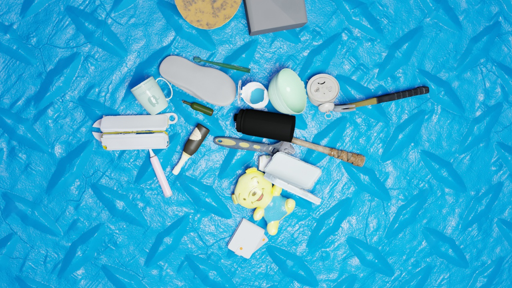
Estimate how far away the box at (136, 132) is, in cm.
116.6
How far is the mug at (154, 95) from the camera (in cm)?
116.2
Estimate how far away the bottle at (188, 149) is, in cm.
120.5
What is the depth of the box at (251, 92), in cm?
114.8
